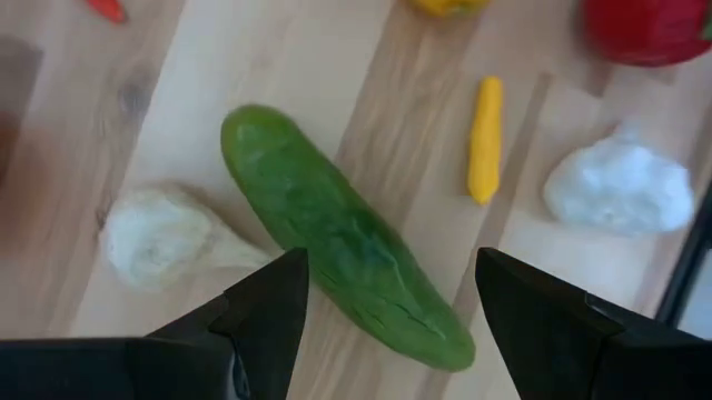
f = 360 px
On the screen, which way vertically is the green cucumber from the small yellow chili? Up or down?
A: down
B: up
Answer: A: down
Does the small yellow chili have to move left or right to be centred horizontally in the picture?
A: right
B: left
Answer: B: left
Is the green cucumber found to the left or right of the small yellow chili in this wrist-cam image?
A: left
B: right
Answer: A: left
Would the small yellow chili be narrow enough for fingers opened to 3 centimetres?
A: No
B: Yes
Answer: B: Yes
